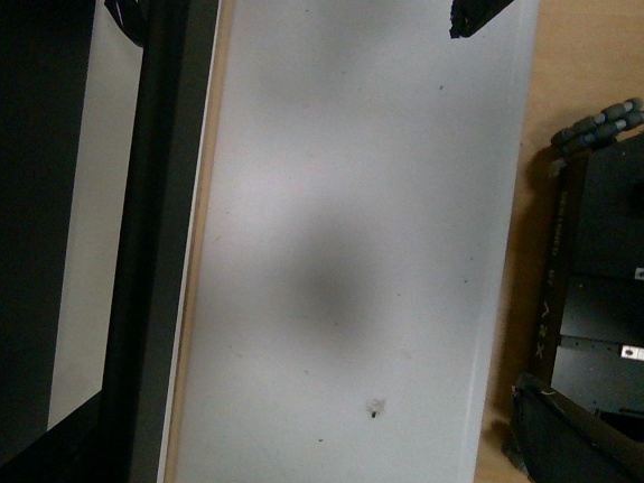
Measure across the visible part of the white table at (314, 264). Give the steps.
Real span ≈ 15.9 cm
Opposite edges: (195, 251), (501, 286)
Span in pixels = √((501 - 195)² + (286 - 251)²) = 308 px
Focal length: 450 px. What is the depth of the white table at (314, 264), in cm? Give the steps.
Depth = focal length · real span / span in pixels = 450 · 15.9 / 308 = 23.2 cm
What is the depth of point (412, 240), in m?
0.224
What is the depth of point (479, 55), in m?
0.214
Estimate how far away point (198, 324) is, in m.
0.248
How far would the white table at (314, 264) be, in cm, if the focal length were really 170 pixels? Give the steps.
Depth = focal length · real span / span in pixels = 170 · 15.9 / 308 = 8.8 cm
